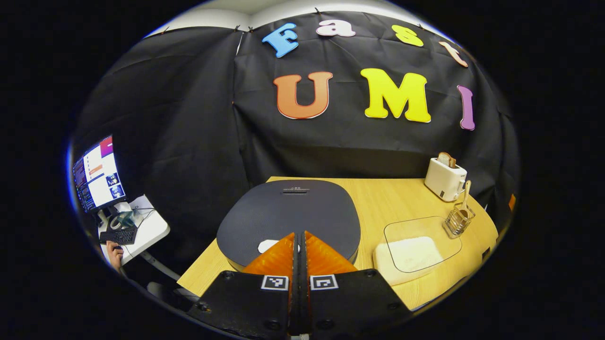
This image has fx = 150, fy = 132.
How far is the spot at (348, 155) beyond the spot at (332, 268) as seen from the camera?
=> approximately 58.3 cm
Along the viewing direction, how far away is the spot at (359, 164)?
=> approximately 67.1 cm
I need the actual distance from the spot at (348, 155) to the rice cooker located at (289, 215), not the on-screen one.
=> approximately 53.8 cm
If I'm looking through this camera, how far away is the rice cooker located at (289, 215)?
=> approximately 20.1 cm
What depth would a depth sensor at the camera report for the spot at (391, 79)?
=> approximately 44.2 cm
